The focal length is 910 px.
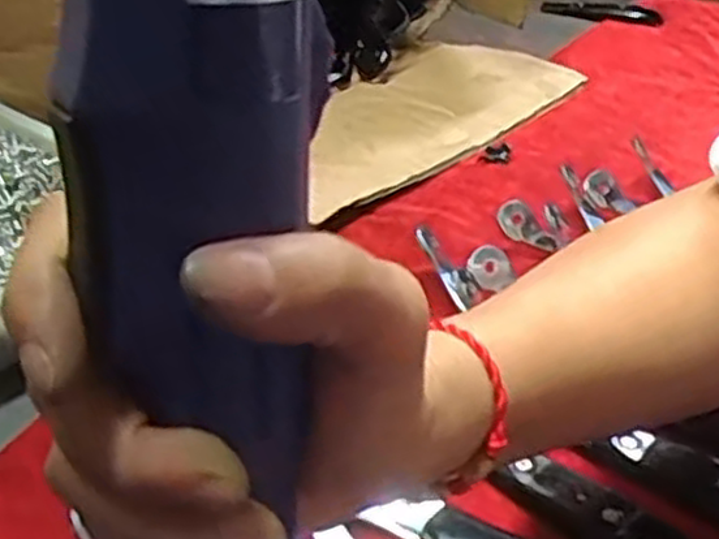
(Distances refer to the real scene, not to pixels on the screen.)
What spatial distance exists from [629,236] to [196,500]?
0.21m

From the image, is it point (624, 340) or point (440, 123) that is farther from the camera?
point (440, 123)

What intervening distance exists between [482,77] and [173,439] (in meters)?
0.63

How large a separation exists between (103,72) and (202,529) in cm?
9.3

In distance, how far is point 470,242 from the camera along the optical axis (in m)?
0.55

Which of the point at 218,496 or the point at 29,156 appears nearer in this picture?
the point at 218,496

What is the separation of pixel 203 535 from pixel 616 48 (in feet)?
2.53

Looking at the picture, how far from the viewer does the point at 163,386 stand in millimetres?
183

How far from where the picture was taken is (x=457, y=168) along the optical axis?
0.63 m

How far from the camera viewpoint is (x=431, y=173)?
0.61 metres

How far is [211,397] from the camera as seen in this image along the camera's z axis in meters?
0.19

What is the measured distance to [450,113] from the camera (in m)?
0.71

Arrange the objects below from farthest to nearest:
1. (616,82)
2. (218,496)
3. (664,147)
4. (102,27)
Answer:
(616,82) > (664,147) > (218,496) > (102,27)

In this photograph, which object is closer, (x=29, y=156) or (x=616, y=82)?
(x=29, y=156)

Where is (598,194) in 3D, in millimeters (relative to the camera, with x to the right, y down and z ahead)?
(151, -47, 576)

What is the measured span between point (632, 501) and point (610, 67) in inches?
21.12

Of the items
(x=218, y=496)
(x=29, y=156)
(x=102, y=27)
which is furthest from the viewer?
(x=29, y=156)

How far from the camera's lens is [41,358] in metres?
0.17

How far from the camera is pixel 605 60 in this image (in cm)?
82.7

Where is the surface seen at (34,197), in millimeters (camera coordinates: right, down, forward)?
(-191, -42, 528)

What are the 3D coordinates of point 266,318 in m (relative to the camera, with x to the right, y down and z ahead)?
(-0.017, 0.009, 0.163)

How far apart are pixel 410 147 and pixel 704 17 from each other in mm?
454

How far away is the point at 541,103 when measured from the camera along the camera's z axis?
2.378ft
